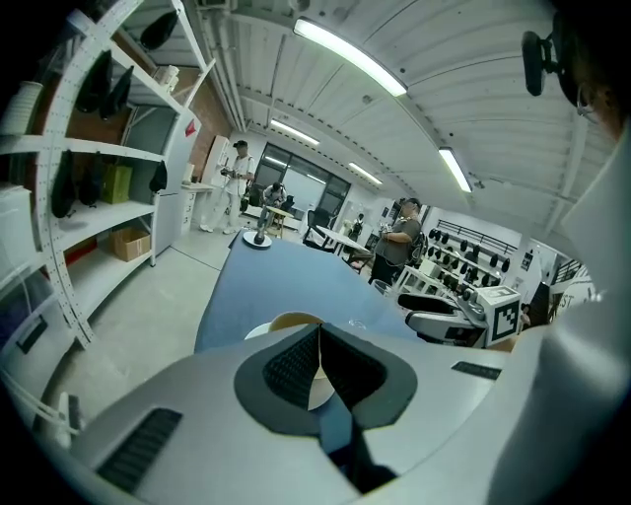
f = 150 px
Prompt: Give the depth of point (446, 246) relative to the camera. A rough figure will do.
Response: 2.8 m.

Prompt: Is point (267, 127) farther from the camera than point (323, 177), or is it the other way around?
Response: Point (323, 177).

Prompt: Which has the larger depth value, point (412, 192) or point (297, 275)?
Response: Point (412, 192).

Prompt: Point (290, 285) or point (304, 135): which one is nearer the camera?
Response: Point (290, 285).

